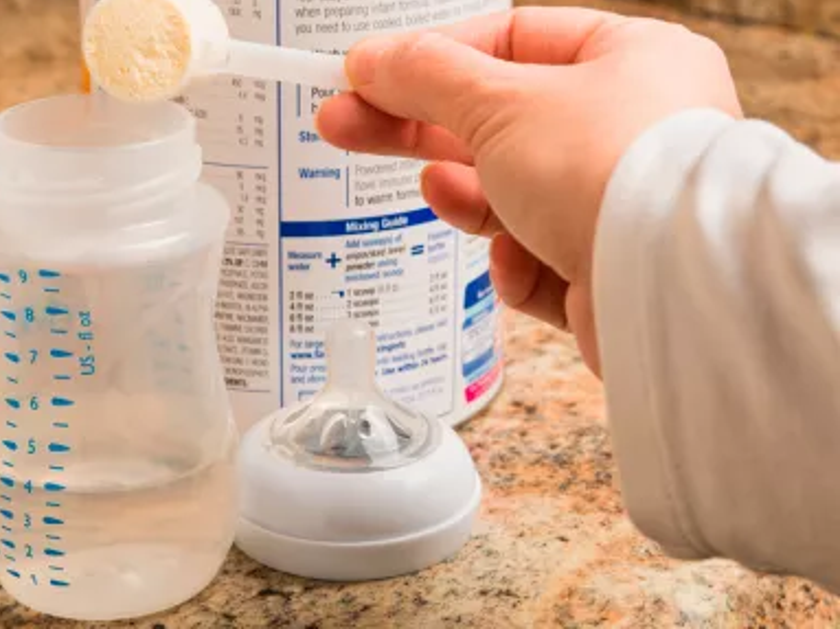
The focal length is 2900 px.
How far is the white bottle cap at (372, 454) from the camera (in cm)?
77.1
